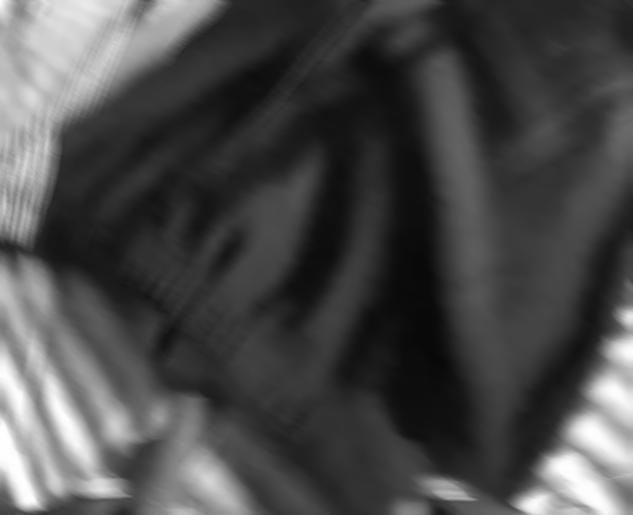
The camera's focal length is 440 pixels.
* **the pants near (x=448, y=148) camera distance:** 239 millimeters
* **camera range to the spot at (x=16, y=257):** 250 millimeters
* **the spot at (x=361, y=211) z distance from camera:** 226 millimeters
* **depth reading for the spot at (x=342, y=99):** 267 millimeters
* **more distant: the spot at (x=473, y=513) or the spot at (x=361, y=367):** the spot at (x=361, y=367)
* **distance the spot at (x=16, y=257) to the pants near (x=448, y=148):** 281 millimeters
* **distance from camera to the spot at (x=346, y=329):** 197 millimeters
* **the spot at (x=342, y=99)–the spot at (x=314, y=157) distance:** 50 millimeters
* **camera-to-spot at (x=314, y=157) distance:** 247 millimeters
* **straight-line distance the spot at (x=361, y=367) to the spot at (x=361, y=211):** 80 millimeters
